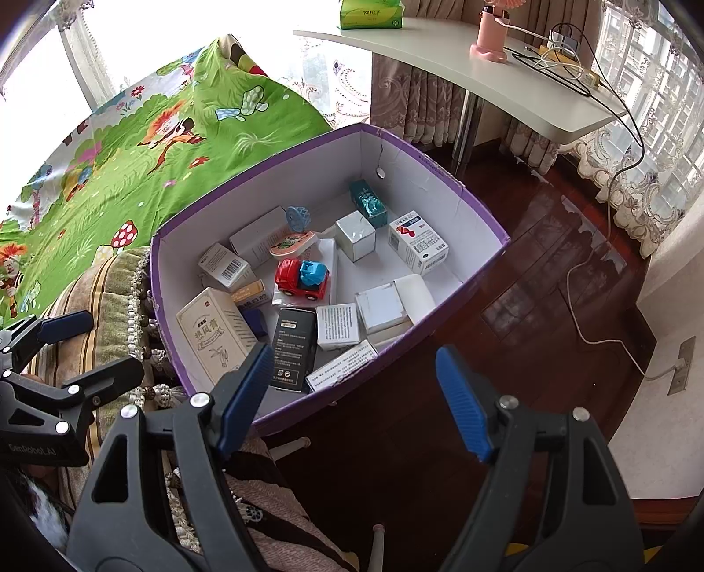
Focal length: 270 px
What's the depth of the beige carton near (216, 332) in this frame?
22.8 cm
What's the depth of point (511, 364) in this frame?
75.0 cm
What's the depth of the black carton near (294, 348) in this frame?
25.6 cm
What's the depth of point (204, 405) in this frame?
6.6 cm
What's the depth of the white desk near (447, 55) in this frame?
27.7 cm
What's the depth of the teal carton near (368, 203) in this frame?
35.0 cm
